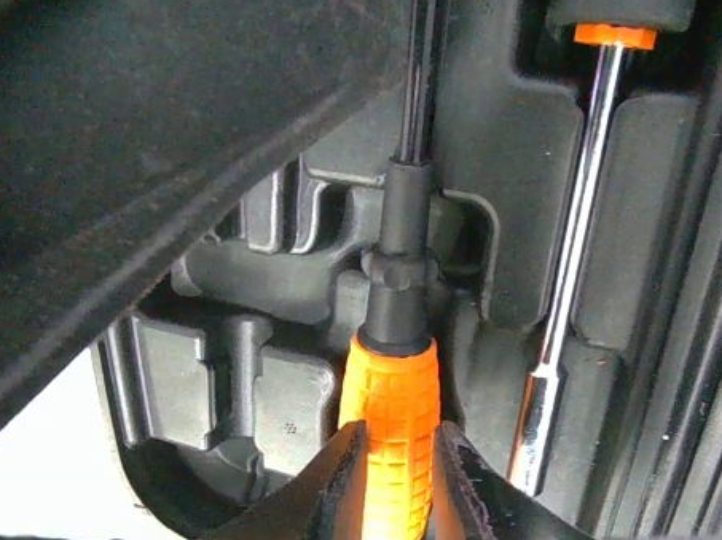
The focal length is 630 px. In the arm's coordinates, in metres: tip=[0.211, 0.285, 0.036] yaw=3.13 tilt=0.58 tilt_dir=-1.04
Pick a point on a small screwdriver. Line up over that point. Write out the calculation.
Small screwdriver: at (391, 375)
Spot straight below the gripper: (399, 435)
Error right in the image ≈ -0.002 m
Error up in the image ≈ 0.016 m
Image right, in the arm's axes = (cos(yaw), sin(yaw)) = (cos(3.13), sin(3.13)) = (-1.000, 0.012)
Image up, in the arm's axes = (-sin(yaw), cos(yaw)) = (-0.012, -1.000)
Move = error right * image right + error up * image up = -0.002 * (-1.000, 0.012) + 0.016 * (-0.012, -1.000) = (0.002, -0.016) m
Goal = tip + move = (0.211, 0.285) + (0.002, -0.016) = (0.213, 0.269) m
Distance to move = sqrt(0.002^2 + (-0.016)^2) = 0.016 m
Already lined up (within 0.02 m)? 0.016 < 0.02, so yes
